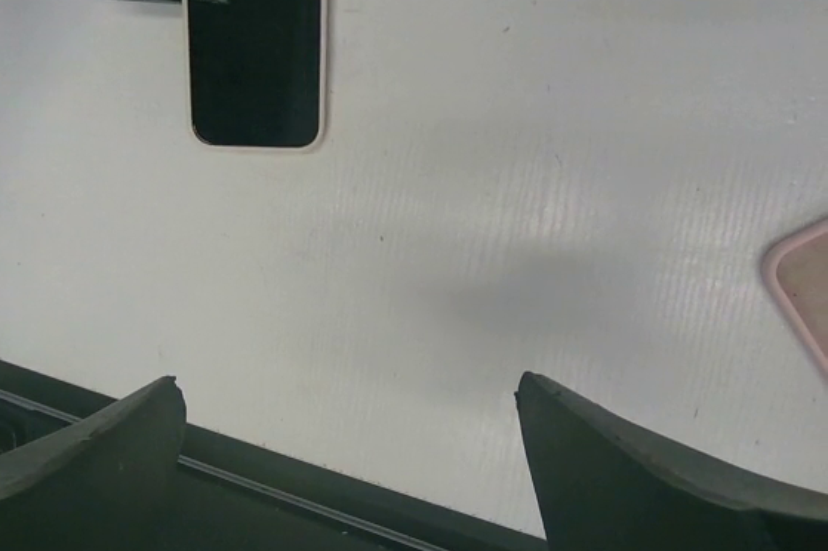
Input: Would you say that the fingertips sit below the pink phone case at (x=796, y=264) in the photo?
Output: Yes.
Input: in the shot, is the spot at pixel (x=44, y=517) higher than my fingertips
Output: No.
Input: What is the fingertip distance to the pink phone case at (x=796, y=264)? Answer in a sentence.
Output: Distance from the claw tips to the pink phone case at (x=796, y=264) is estimated at 21.7 centimetres.
